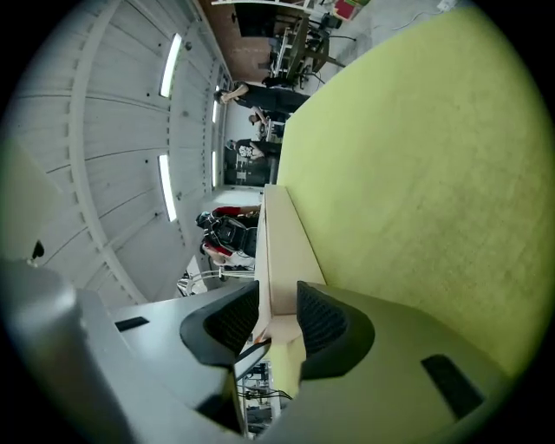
camera to the surface at (183, 215) distance pls
(Unit: m) Round it. Number only.
Answer:
3.2
Let me know the depth of the surface at (200, 133). (Unit: m) Round it. Number only.
Answer:
3.4
Report the depth difference of the surface at (210, 160) with respect to the surface at (180, 129). (Unit: m) Round it. Number only.
Answer:
1.9
dist the surface at (183, 215) to the surface at (200, 133) in m? Round it. Number only.
Answer:
2.7
Work out how far the surface at (187, 160) is from the camera's viewpoint. (Unit: m) Round it. Number only.
Answer:
3.1
How far is the surface at (205, 163) from me, looking through this camera in m? Round it. Number only.
Answer:
4.2
Depth to the surface at (182, 172), please. (Unit: m) Round it. Number only.
Answer:
2.9
